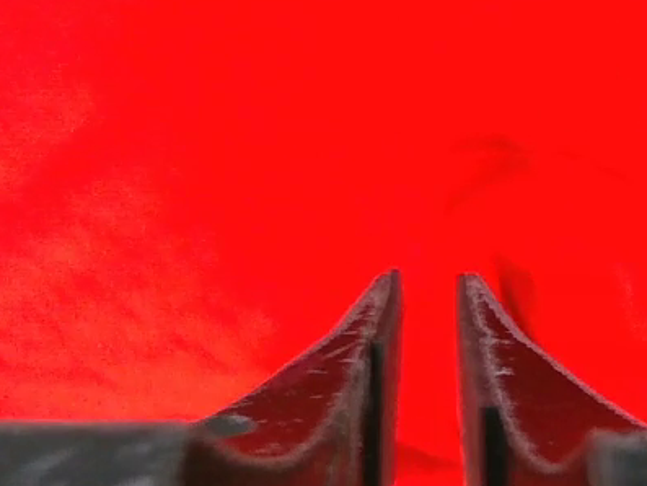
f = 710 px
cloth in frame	yes
